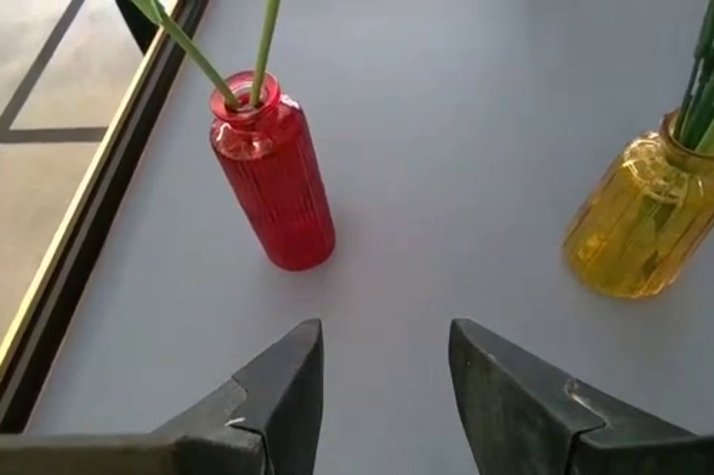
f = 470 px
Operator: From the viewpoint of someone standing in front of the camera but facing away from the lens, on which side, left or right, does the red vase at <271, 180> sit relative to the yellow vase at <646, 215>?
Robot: left
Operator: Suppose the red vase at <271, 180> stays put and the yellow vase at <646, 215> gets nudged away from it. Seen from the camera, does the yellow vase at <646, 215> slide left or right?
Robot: right
